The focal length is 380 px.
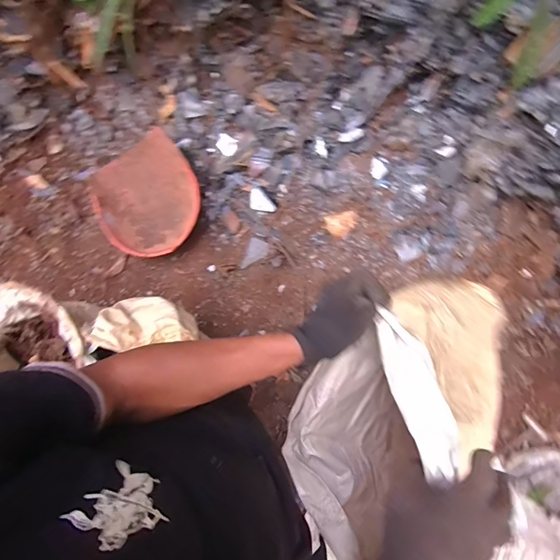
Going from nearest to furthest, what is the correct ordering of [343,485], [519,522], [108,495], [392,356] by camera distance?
[108,495] → [392,356] → [343,485] → [519,522]

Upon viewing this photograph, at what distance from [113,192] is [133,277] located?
32.7cm

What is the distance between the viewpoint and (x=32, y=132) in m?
1.368

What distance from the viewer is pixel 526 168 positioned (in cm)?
98.6

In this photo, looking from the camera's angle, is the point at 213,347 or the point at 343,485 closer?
the point at 213,347

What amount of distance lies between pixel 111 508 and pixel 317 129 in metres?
1.290

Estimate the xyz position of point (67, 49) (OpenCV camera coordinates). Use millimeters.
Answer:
(-705, -765, 1252)

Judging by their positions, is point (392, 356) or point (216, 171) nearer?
point (392, 356)

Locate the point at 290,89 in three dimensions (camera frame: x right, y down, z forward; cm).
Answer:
(3.7, -67.3, 133.2)

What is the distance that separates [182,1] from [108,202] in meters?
0.753

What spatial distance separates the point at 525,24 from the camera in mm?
859

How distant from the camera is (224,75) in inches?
53.14

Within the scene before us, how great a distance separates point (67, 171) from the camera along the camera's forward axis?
140.6cm

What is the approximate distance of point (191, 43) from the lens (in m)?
1.342

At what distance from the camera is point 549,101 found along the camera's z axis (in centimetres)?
88.3

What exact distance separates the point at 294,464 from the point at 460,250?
870 millimetres

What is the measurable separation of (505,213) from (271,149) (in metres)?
0.785

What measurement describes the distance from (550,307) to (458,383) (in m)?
0.810

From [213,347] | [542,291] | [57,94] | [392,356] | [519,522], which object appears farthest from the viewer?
[57,94]

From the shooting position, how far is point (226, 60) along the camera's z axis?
1.349 metres

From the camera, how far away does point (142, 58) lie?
4.481ft

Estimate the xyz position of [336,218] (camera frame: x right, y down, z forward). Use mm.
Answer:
(193, -208, 1277)

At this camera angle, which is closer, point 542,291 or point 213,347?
point 213,347
